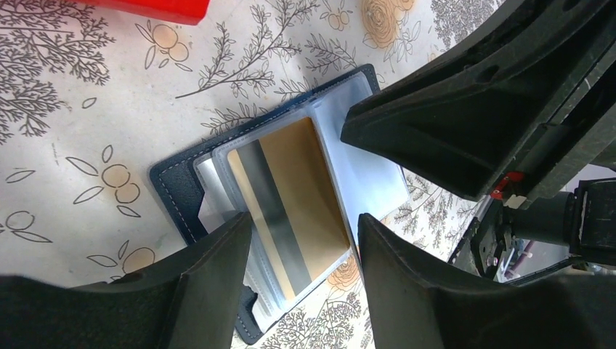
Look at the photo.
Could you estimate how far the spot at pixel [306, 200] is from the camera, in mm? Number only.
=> 179
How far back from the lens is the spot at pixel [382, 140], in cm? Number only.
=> 16.8
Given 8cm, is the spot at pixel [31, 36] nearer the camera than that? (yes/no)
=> No
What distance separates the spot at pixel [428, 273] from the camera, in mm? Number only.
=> 77
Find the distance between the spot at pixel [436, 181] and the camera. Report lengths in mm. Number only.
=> 166
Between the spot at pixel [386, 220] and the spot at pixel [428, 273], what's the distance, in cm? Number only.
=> 16.5
